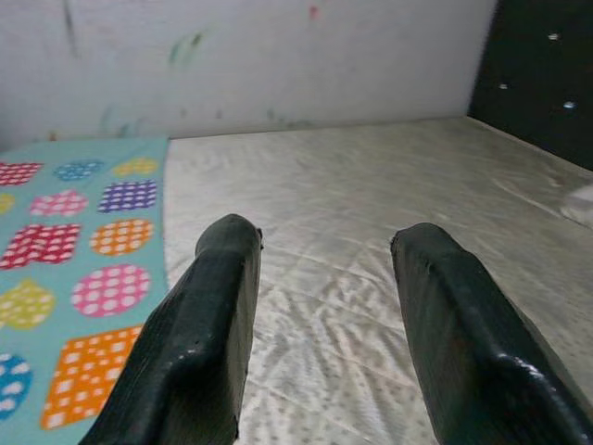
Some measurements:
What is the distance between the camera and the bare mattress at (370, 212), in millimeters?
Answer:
I'd estimate 915 mm.
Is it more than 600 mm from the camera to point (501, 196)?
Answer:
Yes
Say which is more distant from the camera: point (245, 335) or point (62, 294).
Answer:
Point (62, 294) is deeper.
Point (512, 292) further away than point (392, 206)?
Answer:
No
